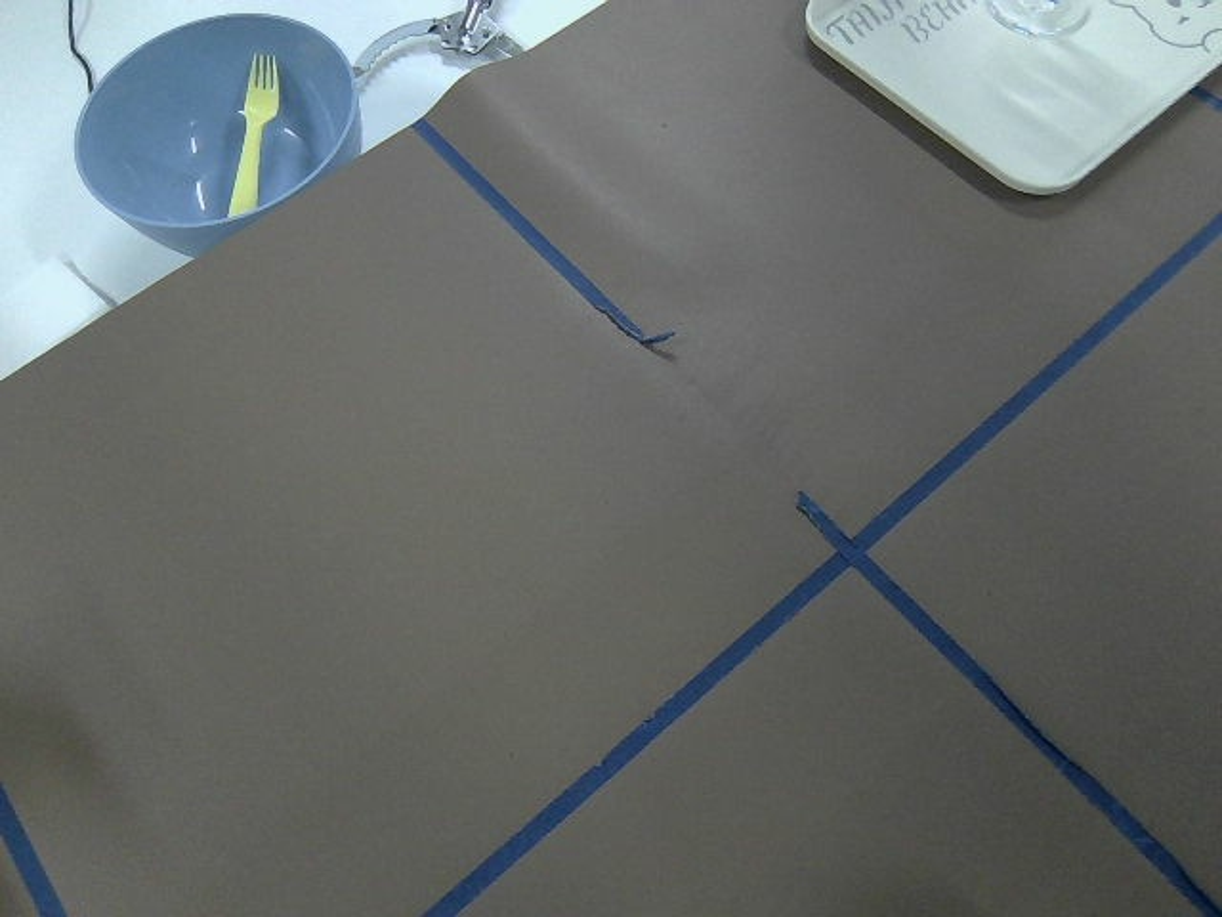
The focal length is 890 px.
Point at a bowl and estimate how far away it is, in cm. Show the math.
Position in the image: (159, 128)
Endpoints: (95, 197), (336, 46)
Apparent size = √((336 - 95)² + (197 - 46)²) = 284 px
Physical size ≈ 19.6 cm
Distance from the camera = focal length · physical size / apparent size = 890 · 19.6 / 284 = 61.4 cm
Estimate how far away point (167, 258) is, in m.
0.668
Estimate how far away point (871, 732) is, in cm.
42.4
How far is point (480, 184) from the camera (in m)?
0.568
